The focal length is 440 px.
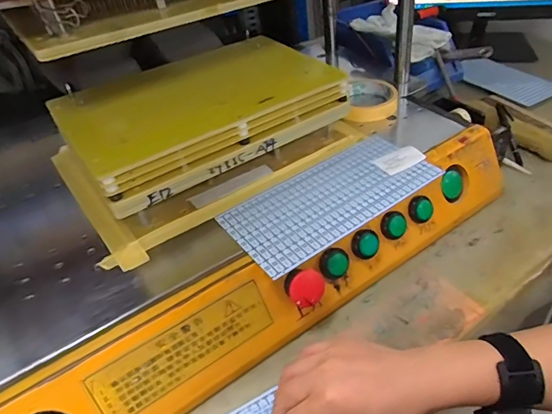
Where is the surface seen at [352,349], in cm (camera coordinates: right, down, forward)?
(6.2, 11.5, 35.0)

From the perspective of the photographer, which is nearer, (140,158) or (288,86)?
(140,158)

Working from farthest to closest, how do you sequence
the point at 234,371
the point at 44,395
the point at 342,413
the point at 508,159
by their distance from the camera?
the point at 508,159 → the point at 234,371 → the point at 44,395 → the point at 342,413

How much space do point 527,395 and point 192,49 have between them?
2.038 feet

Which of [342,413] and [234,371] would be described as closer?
[342,413]

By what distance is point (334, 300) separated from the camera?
462 millimetres

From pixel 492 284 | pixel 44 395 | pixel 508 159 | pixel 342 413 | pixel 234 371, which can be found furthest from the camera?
pixel 508 159

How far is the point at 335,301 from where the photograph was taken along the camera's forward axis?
0.46 m

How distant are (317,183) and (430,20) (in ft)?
1.55

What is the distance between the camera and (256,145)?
490 millimetres

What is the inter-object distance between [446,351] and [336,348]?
0.295ft

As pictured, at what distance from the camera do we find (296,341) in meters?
0.45

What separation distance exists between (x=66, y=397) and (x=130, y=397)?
1.84 inches

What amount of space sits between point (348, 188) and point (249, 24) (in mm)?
530

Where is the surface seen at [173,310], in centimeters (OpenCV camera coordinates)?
(-8.8, 9.0, 39.7)

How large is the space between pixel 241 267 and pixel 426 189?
0.24m

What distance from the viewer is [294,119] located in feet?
1.66

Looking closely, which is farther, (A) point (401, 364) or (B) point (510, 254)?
(B) point (510, 254)

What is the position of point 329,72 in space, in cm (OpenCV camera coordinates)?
(6.5, -16.1, 51.8)

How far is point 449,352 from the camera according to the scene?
0.34 meters

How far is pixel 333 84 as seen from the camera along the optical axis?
0.51 meters

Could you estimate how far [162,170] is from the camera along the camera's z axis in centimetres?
44.3

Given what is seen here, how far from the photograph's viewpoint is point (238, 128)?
0.47 metres
